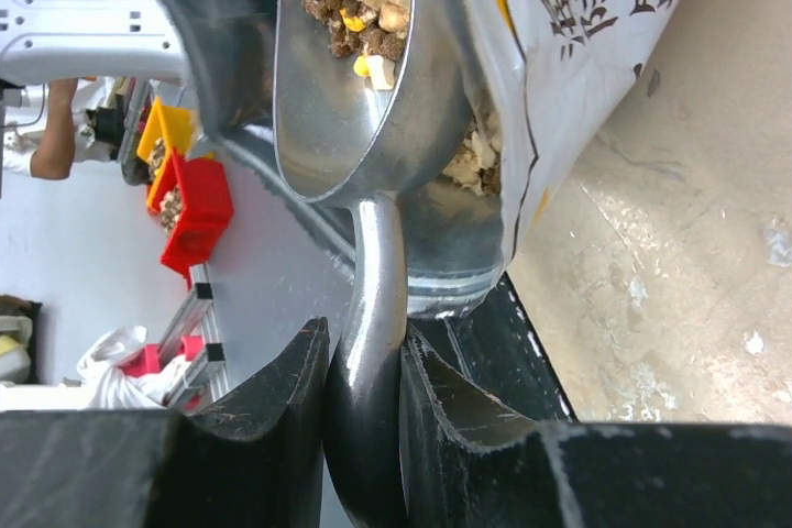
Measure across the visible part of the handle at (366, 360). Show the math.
Physical size ≈ 1.6 cm
Edge pixels: (332, 360), (398, 360)
Size in pixels = 398 - 332 = 66 px
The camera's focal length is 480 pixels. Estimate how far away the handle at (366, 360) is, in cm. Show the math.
Distance = focal length * physical size / size in pixels = 480 * 1.6 / 66 = 11.6 cm
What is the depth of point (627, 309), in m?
0.280
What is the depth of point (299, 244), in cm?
56.8
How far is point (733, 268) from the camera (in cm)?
24.0
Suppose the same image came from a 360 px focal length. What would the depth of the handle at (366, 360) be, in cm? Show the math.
Distance = focal length * physical size / size in pixels = 360 * 1.6 / 66 = 8.7 cm
